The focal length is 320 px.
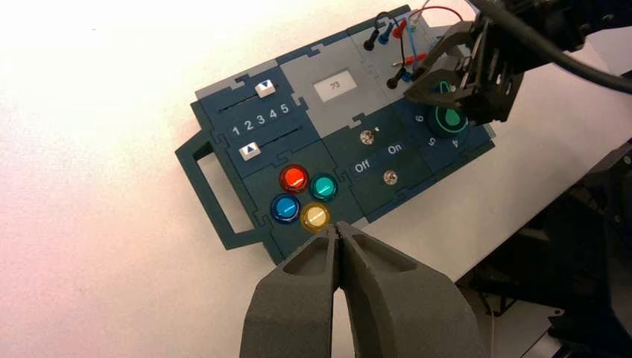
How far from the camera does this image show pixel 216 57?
18.00 inches

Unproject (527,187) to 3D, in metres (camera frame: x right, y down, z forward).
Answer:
(0.337, 0.011, 0.511)

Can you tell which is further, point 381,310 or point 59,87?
point 59,87

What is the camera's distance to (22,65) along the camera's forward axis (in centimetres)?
40.8

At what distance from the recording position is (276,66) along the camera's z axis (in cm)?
37.5

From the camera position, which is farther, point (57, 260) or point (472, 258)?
point (472, 258)

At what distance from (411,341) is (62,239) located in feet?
1.476

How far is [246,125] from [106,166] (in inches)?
7.78

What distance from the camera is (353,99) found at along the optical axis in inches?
15.23

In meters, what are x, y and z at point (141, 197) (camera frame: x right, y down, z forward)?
(-0.219, 0.021, 0.406)

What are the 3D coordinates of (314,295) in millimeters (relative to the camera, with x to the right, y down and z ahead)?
(0, 28, 77)

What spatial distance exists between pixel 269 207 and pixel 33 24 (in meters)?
0.403

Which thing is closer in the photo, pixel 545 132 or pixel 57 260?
pixel 57 260

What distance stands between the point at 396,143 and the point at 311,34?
23.1cm

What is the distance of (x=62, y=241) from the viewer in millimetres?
381

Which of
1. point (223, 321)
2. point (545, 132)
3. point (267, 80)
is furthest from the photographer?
point (545, 132)

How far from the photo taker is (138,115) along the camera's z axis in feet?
1.386

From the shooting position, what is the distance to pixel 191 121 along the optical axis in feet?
1.423

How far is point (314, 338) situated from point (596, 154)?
68.4 centimetres

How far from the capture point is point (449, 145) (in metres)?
0.399

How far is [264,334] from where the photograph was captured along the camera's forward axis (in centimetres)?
6.9

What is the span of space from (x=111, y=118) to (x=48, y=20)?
0.158m

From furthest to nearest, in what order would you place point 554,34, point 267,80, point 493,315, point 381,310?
point 493,315, point 267,80, point 554,34, point 381,310
